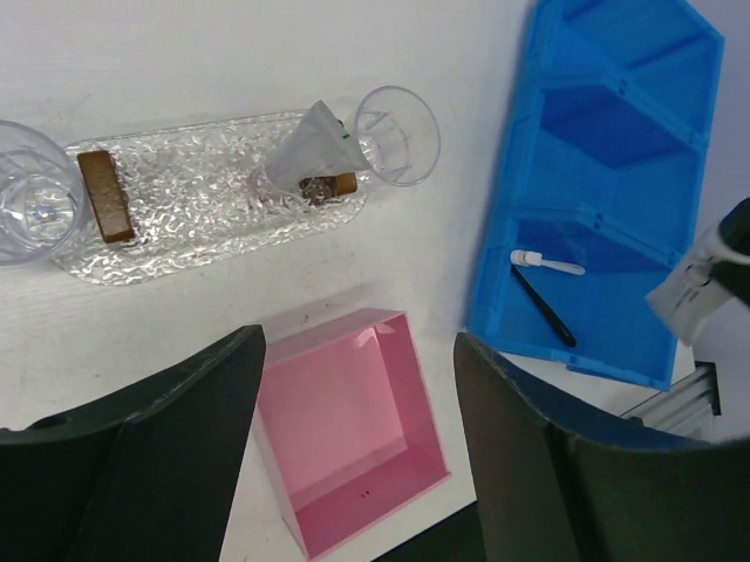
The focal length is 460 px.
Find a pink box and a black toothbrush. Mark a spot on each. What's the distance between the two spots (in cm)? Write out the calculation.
Pink box: at (345, 426), depth: about 45.9 cm
Black toothbrush: at (547, 313), depth: about 57.9 cm
Offset in the image plane: about 27.0 cm
Depth offset = 57.9 - 45.9 = 12.0 cm
Straight-line distance = sqrt(offset in the image plane^2 + depth offset^2) = sqrt(27.0^2 + 12.0^2) = 29.5 cm
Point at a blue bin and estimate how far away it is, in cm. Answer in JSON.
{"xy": [600, 175], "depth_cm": 63.5}
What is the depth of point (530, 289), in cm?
56.6
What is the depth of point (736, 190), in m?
0.68
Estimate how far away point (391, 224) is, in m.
0.49
